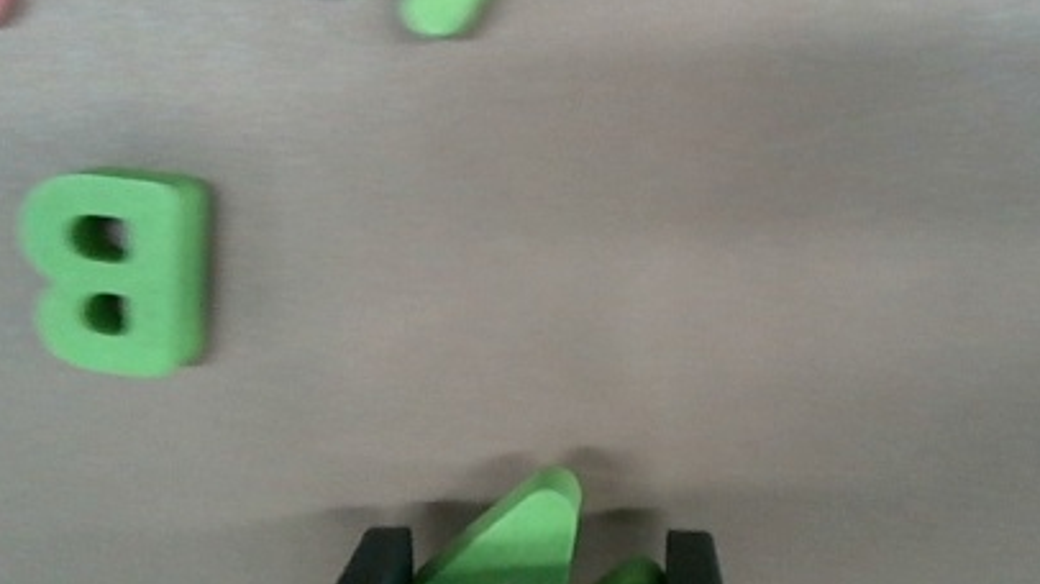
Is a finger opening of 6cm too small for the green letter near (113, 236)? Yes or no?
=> No.
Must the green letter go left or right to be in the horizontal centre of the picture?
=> Right.
